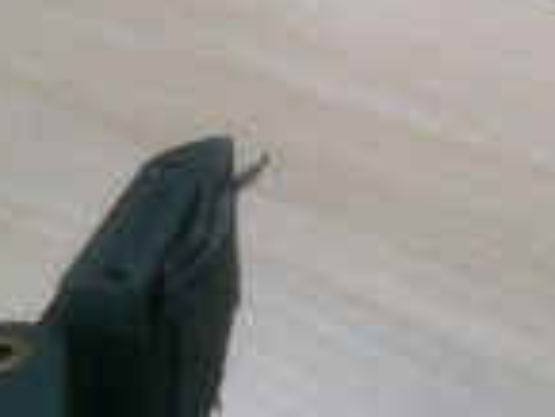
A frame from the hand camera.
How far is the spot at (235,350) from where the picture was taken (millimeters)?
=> The camera is 362 mm from the spot at (235,350).
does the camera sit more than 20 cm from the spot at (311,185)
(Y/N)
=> Y
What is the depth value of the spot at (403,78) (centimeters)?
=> I'd estimate 43.5 cm.
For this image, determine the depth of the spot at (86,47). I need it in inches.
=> The spot at (86,47) sits about 21.0 in away.
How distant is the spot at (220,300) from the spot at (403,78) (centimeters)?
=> It's about 36.4 cm.
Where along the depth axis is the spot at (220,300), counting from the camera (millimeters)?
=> Estimated at 88 mm.
